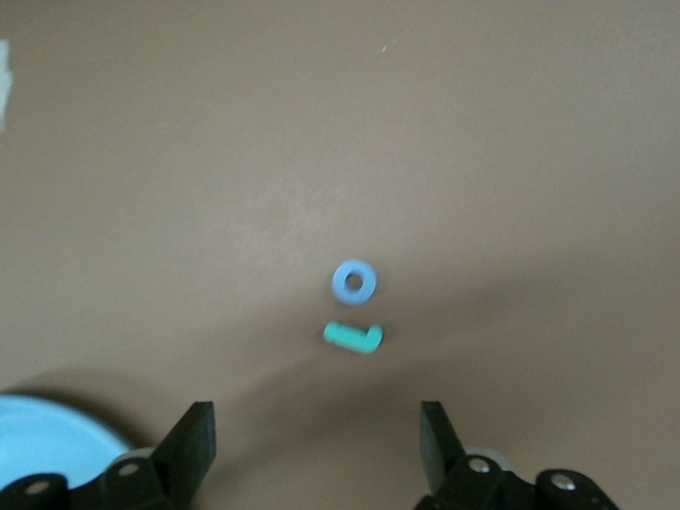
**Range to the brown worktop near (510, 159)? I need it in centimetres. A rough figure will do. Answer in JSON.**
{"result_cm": 25}

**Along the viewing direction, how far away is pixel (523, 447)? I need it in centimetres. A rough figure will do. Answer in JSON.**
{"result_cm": 24}

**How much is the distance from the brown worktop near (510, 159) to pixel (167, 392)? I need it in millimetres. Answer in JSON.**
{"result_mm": 248}

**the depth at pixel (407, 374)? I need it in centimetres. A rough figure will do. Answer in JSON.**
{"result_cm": 24}

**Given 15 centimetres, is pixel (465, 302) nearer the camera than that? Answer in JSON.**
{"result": false}

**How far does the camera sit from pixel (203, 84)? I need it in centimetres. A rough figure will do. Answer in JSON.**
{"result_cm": 24}

